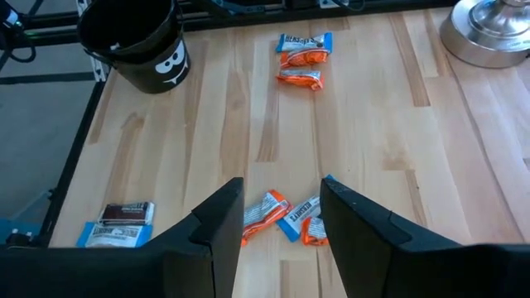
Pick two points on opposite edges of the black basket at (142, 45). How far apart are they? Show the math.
Real size ~ 14.0 cm
Opposite edges: (84, 46), (185, 46)
Size in the image = 185 - 84 = 101 px
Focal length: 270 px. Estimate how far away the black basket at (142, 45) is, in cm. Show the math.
Depth = focal length * real size / size in the image = 270 * 14.0 / 101 = 37.4 cm
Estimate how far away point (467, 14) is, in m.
0.40
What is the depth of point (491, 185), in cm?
32.5
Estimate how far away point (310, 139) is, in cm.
38.5
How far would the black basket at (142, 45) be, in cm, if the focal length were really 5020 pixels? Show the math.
Depth = focal length * real size / size in the image = 5020 * 14.0 / 101 = 695.8 cm
